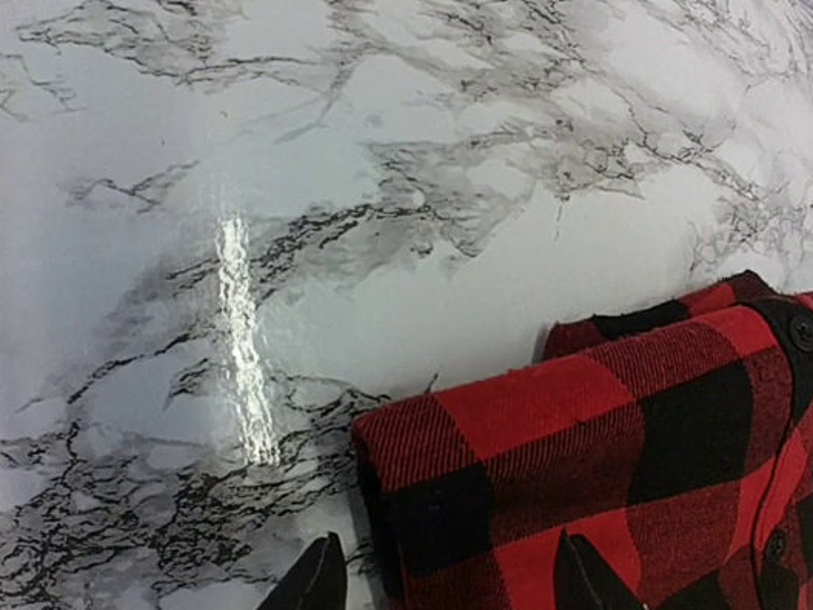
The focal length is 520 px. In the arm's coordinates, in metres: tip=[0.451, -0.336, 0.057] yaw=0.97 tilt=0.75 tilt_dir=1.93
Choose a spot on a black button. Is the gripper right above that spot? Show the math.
Black button: pixel (802, 331)
Spot straight below the gripper: (419, 543)
Error right in the image: about 0.121 m
Error up in the image: about 0.046 m
Image right, in the arm's axes = (cos(yaw), sin(yaw)) = (cos(0.97), sin(0.97)) = (0.565, 0.825)
Image up, in the arm's axes = (-sin(yaw), cos(yaw)) = (-0.825, 0.565)
Move = error right * image right + error up * image up = 0.121 * (0.565, 0.825) + 0.046 * (-0.825, 0.565) = (0.030, 0.126) m
New position = tip + move = (0.451, -0.336) + (0.030, 0.126) = (0.481, -0.210) m
Distance to move = sqrt(0.030^2 + 0.126^2) = 0.130 m
Lined up (within 0.02 m)? 0.130 >= 0.02, so no
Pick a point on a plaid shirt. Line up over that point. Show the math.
Plaid shirt: pixel (698, 442)
Spot straight below the gripper: (419, 543)
Error right in the image: about 0.075 m
Error up in the image: about 0.016 m
Image right, in the arm's axes = (cos(yaw), sin(yaw)) = (cos(0.97), sin(0.97)) = (0.565, 0.825)
Image up, in the arm's axes = (-sin(yaw), cos(yaw)) = (-0.825, 0.565)
Move = error right * image right + error up * image up = 0.075 * (0.565, 0.825) + 0.016 * (-0.825, 0.565) = (0.029, 0.071) m
New position = tip + move = (0.451, -0.336) + (0.029, 0.071) = (0.480, -0.265) m
Distance to move = sqrt(0.029^2 + 0.071^2) = 0.077 m
Lined up to begin with (within 0.02 m)? 0.077 >= 0.02, so no
